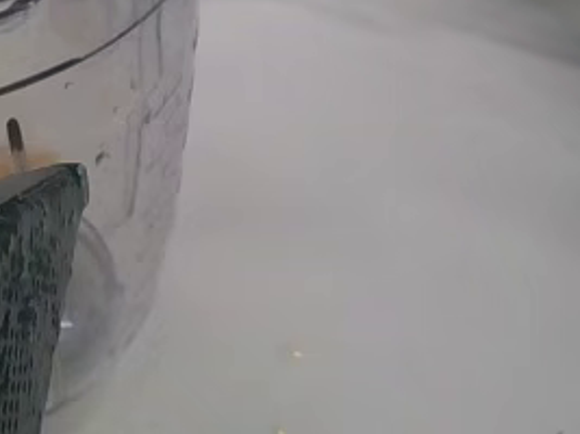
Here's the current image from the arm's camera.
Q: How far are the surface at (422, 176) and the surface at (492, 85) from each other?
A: 0.068 meters
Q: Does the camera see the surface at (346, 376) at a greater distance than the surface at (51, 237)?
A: Yes
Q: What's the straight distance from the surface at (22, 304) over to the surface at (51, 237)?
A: 0.011 meters
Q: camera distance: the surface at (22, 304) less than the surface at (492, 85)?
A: Yes
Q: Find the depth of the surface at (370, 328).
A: 0.296 meters
